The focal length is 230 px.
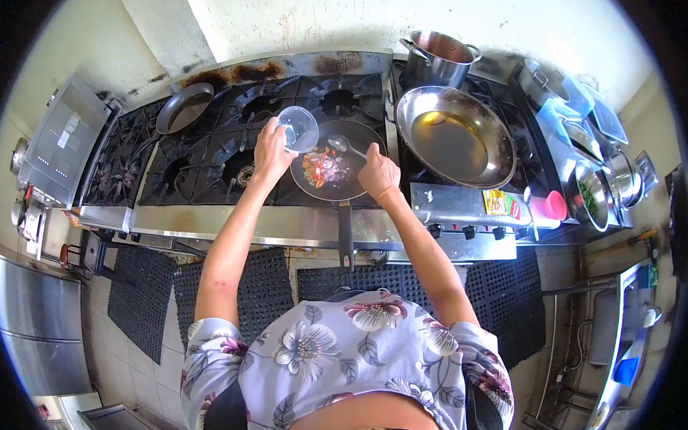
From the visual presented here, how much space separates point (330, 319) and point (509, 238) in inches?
40.40

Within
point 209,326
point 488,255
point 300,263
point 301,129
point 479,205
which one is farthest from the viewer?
point 300,263

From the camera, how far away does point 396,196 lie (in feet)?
1.29

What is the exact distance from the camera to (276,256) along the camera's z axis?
1.37 meters

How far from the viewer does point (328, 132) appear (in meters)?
0.65

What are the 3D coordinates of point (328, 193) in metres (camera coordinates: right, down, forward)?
(-0.041, -0.056, 0.604)

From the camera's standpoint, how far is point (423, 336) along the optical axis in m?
0.21

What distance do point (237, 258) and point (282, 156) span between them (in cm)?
20.4

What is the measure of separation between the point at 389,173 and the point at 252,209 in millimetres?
248

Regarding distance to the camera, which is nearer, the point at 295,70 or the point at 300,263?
the point at 295,70

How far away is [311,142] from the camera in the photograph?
52.8cm

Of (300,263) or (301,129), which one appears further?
(300,263)

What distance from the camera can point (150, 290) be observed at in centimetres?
133.4

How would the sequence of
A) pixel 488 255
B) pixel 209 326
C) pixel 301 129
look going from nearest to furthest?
1. pixel 209 326
2. pixel 301 129
3. pixel 488 255

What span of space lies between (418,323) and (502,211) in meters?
0.55

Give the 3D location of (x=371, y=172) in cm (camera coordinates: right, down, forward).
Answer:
(4.9, -7.7, 41.2)

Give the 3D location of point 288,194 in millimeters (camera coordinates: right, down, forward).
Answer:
(-150, -56, 606)

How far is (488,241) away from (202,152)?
3.969ft

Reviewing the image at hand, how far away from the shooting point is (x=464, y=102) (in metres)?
0.64

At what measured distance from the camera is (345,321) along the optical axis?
0.773 ft

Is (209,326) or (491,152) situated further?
(491,152)

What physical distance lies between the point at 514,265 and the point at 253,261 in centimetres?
183.6

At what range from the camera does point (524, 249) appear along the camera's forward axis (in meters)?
1.37
